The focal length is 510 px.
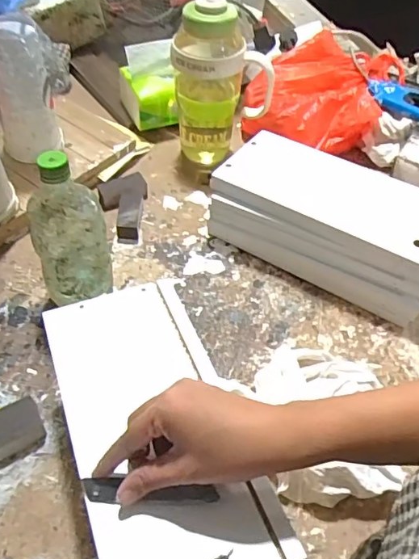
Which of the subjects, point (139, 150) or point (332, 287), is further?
point (139, 150)

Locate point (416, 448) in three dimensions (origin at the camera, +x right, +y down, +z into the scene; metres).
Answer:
(0.139, 0.113, 0.339)

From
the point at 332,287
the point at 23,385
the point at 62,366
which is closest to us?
the point at 62,366

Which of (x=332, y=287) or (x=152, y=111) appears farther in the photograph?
(x=152, y=111)

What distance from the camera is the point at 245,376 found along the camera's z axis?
575 mm

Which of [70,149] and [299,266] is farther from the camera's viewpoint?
[70,149]

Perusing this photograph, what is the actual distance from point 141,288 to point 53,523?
0.234 meters

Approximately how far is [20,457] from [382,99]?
705mm

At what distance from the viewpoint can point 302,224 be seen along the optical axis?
61.9cm

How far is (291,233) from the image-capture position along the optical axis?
0.633m

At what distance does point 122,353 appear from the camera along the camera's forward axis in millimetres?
471

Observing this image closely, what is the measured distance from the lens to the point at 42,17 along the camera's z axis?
883 millimetres

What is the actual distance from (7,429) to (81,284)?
6.78 inches

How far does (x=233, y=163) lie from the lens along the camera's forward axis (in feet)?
2.234

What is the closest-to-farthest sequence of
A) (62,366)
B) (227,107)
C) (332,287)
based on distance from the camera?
1. (62,366)
2. (332,287)
3. (227,107)

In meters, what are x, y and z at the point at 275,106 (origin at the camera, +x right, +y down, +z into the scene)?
(0.103, -0.270, 0.808)

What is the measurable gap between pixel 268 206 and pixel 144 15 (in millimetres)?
544

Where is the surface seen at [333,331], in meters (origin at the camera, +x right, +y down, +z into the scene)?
(0.148, 0.062, 0.610)

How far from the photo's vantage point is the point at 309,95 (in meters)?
0.814

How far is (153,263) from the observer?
2.242 ft

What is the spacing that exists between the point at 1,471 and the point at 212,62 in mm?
548

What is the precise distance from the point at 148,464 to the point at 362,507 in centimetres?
23.4

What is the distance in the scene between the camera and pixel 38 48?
66.6cm
